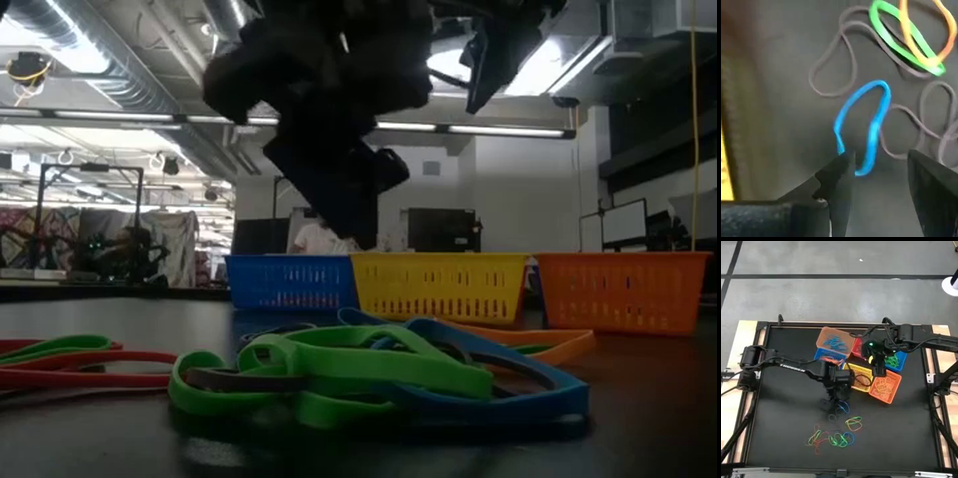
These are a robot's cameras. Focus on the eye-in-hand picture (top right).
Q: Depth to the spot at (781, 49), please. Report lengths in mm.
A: That's 172 mm.
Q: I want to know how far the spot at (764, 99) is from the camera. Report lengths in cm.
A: 16.8 cm from the camera.
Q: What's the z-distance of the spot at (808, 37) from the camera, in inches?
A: The depth is 6.8 in.
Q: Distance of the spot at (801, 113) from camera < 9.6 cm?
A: no
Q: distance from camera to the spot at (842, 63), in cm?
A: It's 17.2 cm away.
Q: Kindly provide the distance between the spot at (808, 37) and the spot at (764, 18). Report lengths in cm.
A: Straight line: 3.7 cm.
